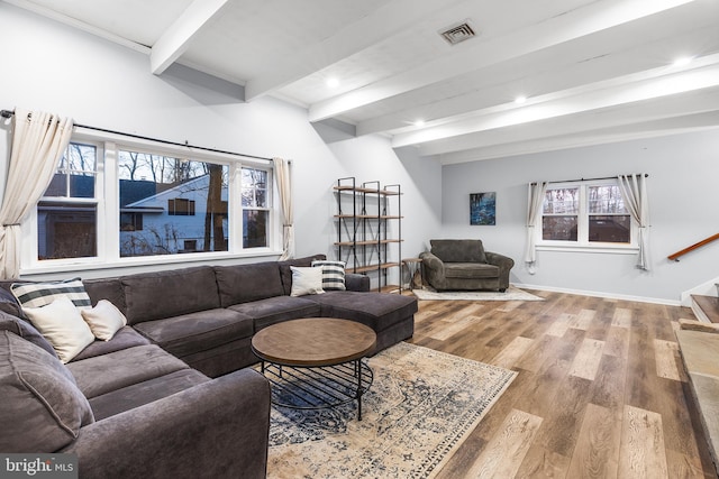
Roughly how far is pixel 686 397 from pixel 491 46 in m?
3.05

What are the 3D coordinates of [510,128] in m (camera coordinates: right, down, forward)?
(2.34, -1.73, 5.18)

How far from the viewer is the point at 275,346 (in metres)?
2.12

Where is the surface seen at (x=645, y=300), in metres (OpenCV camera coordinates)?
(4.45, 0.94, 5.20)

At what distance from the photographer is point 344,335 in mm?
2307

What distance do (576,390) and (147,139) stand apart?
411cm

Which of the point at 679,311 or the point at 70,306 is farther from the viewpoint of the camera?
the point at 679,311

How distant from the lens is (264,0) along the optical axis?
2389 millimetres

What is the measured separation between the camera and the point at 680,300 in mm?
4949

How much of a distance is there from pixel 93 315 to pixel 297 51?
2.68 m

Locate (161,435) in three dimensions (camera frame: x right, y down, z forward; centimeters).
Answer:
(-63, 62, 106)

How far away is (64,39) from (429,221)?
5.89 metres

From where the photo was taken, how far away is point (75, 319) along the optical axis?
2.07 m

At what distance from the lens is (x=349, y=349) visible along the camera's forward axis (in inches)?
81.4

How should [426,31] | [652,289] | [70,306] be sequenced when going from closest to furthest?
[70,306] → [426,31] → [652,289]

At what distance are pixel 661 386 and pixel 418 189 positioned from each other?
474 centimetres

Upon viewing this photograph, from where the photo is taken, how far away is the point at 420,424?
2043mm

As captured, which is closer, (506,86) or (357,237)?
(506,86)

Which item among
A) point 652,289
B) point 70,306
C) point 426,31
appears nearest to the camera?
point 70,306

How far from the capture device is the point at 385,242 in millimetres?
5539

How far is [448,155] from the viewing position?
23.1 feet

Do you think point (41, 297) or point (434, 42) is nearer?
point (41, 297)

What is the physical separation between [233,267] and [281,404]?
1667mm
